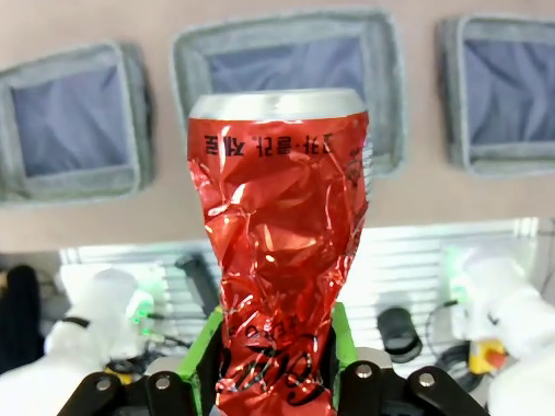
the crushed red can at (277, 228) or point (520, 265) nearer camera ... the crushed red can at (277, 228)
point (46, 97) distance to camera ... 55.7 cm
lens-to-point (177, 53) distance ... 47.5 cm
